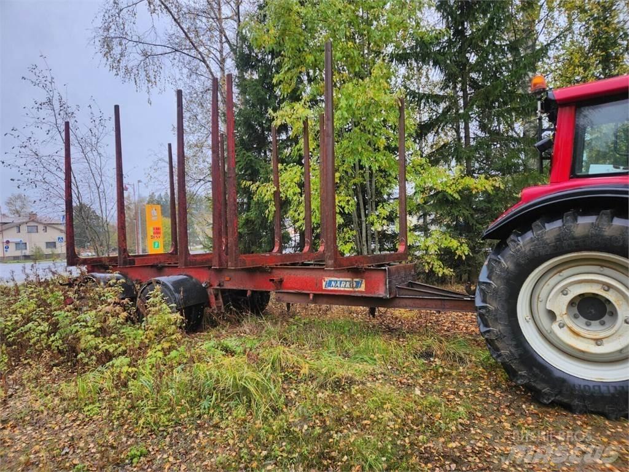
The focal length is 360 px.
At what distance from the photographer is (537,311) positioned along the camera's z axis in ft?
8.38

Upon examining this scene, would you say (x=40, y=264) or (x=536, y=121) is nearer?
(x=40, y=264)

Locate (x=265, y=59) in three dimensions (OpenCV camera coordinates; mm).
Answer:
(-1421, -5059, 10383)

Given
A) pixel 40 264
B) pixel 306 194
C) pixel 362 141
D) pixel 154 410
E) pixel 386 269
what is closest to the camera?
pixel 154 410

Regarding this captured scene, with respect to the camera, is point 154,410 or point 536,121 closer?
point 154,410

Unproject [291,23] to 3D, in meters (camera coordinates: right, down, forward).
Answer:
(-0.39, -3.57, 6.07)

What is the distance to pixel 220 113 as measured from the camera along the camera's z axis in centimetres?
1084

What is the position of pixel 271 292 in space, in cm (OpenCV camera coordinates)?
(-78, 103, 657)

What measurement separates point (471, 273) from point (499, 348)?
5.55 meters

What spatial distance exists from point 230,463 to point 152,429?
0.73 meters

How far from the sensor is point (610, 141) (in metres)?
2.60

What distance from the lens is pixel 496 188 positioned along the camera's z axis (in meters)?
7.42

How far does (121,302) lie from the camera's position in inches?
151

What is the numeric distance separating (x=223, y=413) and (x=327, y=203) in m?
1.91

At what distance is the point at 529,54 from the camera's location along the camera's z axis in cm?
732

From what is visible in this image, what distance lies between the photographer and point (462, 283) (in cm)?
776

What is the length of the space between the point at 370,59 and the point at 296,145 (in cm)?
203

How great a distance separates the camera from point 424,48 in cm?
760

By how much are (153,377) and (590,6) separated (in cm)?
1113

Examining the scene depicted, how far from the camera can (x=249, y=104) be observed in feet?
33.2

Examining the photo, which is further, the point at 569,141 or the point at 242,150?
the point at 242,150

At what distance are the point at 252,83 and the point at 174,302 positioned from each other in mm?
7486

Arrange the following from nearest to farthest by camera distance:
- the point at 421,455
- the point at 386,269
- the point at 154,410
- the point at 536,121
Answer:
the point at 421,455, the point at 154,410, the point at 386,269, the point at 536,121
